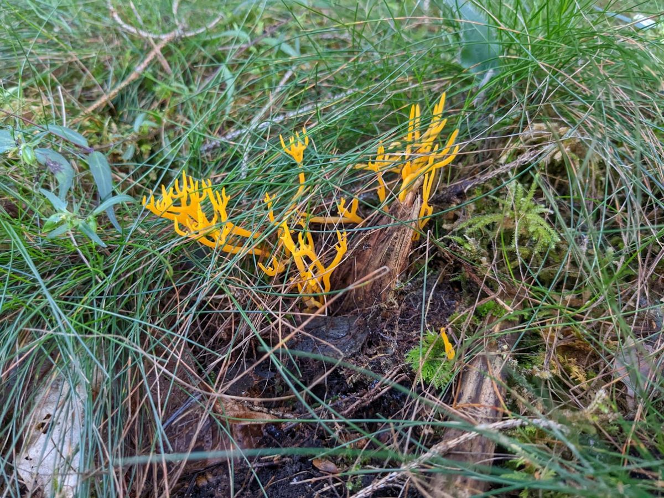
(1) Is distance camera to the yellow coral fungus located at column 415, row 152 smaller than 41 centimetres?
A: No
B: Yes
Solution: B
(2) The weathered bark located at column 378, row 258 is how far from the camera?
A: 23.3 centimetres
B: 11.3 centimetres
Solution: A
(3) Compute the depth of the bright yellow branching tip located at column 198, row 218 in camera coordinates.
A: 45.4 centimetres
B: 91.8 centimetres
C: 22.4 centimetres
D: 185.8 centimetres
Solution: C
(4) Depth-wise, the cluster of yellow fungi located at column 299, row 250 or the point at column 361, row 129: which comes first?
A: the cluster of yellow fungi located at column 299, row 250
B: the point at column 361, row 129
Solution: A
